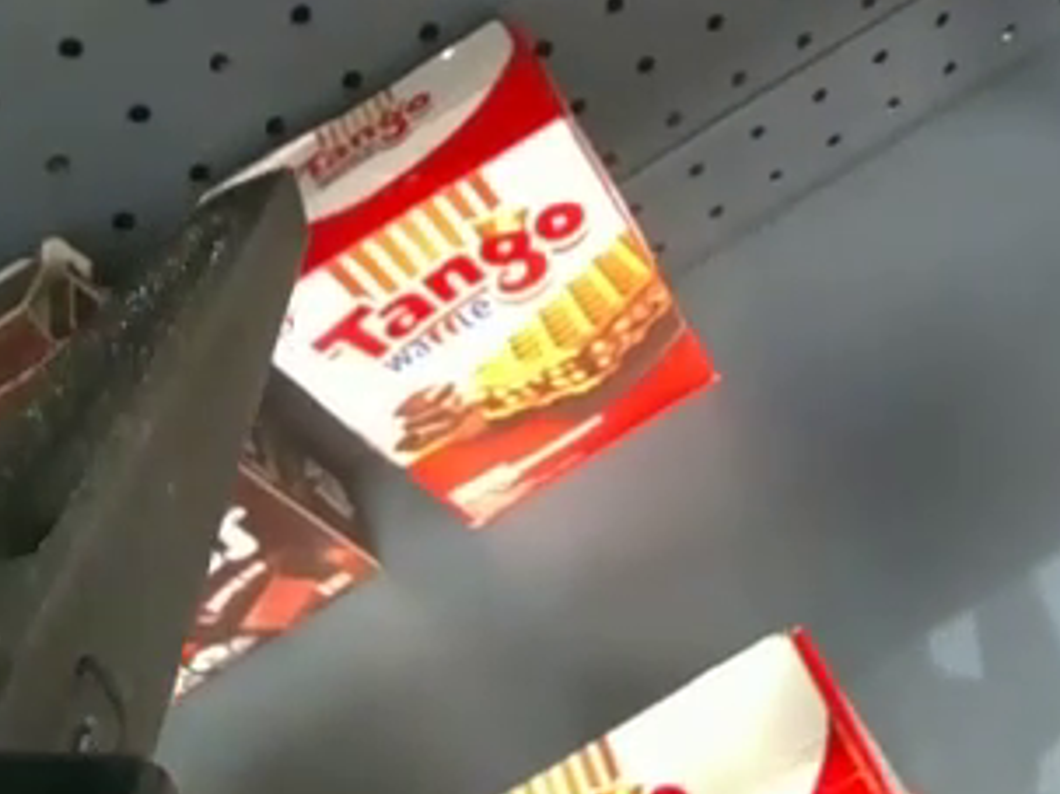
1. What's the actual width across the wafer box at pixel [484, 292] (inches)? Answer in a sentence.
From the image, the width of the wafer box at pixel [484, 292] is estimated at 3.9 inches.
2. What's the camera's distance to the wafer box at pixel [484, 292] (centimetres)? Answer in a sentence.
The camera is separated from the wafer box at pixel [484, 292] by 31.9 centimetres.
